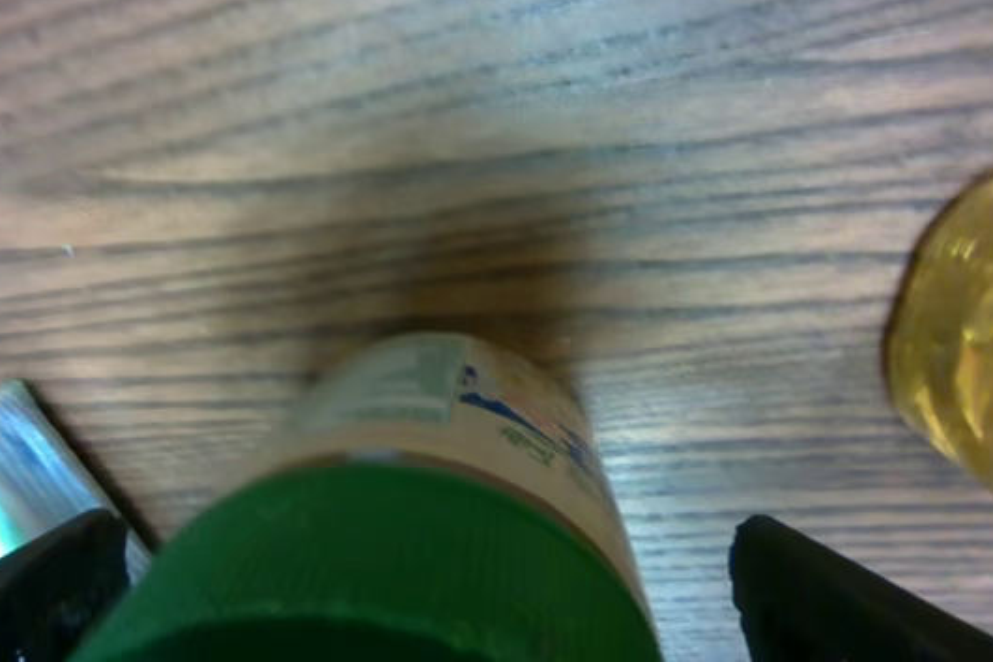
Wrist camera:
If we cropped this photo down to only its right half, would the yellow bottle seen at (967, 343) still be in it? Format: JSON
Answer: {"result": "yes"}
To close the gap between the yellow bottle seen at (967, 343) and the green ribbed lid seen at (361, 560) by moving only the green ribbed lid seen at (361, 560), which way should the arm slide it in the image, left or right? Format: JSON
Answer: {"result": "right"}
